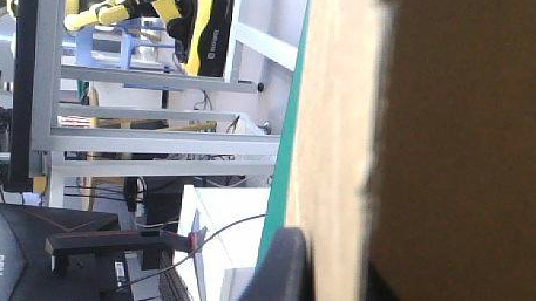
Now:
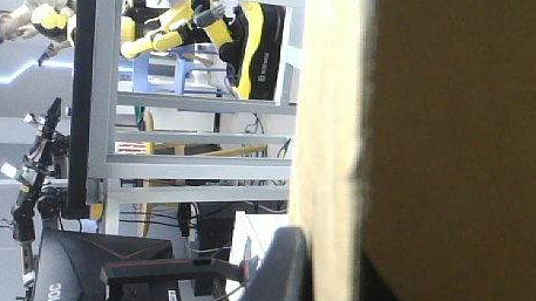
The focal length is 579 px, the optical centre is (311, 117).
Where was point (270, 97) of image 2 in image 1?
[219, 74]
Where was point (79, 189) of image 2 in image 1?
[21, 161]
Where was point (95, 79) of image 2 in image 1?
[38, 52]
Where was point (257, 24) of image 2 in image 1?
[206, 0]
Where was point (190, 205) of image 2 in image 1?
[137, 180]
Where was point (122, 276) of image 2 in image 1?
[68, 248]
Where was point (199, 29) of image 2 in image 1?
[147, 4]
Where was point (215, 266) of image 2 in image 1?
[163, 237]
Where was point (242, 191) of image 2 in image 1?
[190, 166]
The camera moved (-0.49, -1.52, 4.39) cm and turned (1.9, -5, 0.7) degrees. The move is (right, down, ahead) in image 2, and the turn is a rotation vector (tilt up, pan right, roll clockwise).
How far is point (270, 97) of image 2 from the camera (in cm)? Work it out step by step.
Same point in image 1: (219, 74)
Lens distortion: small
With the camera's turn undone = (219, 74) rotated by (-1.9, 5, -0.7) degrees = (270, 94)
Parallax in y = 94 − 97 = -3 px, too small to triangulate
Estimated depth ≈ 355.9 cm
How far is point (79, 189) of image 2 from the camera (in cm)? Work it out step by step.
Same point in image 1: (21, 161)
Lens distortion: small
With the camera's turn undone = (21, 161) rotated by (-1.9, 5, -0.7) degrees = (82, 181)
Parallax in y = 181 − 189 = -8 px, too small to triangulate
Estimated depth ≈ 177.6 cm
